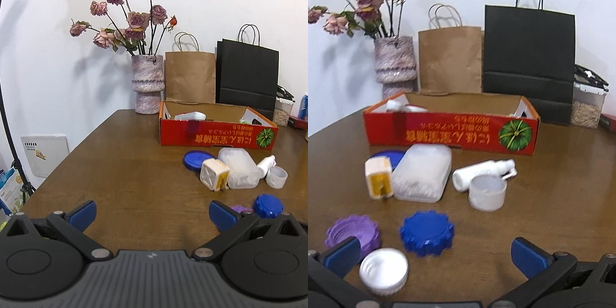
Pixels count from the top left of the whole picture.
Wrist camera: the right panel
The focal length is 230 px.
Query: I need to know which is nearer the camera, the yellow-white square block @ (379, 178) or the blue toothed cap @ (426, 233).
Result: the blue toothed cap
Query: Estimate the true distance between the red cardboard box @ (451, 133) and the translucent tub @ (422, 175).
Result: 16.1 cm
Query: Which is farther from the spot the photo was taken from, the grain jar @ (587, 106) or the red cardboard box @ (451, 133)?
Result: the grain jar
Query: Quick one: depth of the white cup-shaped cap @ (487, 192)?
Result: 26.4 cm
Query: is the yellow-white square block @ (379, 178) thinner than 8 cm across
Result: yes
